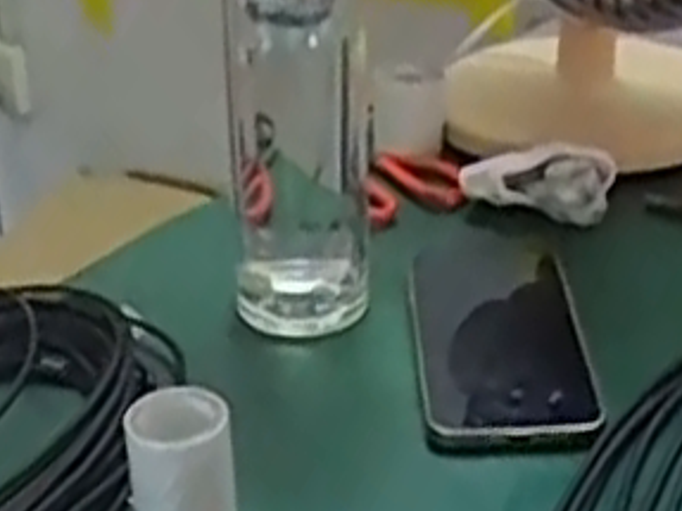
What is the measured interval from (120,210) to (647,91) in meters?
0.864

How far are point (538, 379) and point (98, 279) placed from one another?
259mm

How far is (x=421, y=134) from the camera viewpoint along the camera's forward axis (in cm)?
87.5

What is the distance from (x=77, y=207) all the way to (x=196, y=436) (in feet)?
3.836

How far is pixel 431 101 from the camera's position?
87.1 centimetres

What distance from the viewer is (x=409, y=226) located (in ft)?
2.639

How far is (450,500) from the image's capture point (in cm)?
57.8

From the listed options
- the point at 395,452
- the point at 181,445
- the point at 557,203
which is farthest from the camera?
the point at 557,203

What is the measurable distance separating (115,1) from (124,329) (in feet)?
3.511

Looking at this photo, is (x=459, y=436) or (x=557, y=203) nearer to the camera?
(x=459, y=436)

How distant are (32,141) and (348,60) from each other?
1.233 metres

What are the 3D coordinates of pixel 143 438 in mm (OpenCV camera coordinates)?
(-75, 69, 552)

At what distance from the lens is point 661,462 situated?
1.943 feet

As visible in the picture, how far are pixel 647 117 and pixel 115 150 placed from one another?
2.761 feet

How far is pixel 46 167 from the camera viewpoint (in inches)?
73.00

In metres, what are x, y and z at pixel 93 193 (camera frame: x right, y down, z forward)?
(-0.282, -0.071, 1.674)

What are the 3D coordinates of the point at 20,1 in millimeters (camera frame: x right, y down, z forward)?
(-391, -310, 1791)

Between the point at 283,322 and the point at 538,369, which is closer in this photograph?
the point at 538,369

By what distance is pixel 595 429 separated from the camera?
0.609 meters

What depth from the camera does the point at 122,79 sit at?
1715mm

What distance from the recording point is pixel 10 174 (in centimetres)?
188.4

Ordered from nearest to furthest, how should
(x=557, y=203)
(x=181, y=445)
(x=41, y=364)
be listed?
(x=181, y=445)
(x=41, y=364)
(x=557, y=203)

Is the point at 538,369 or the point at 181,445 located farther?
the point at 538,369
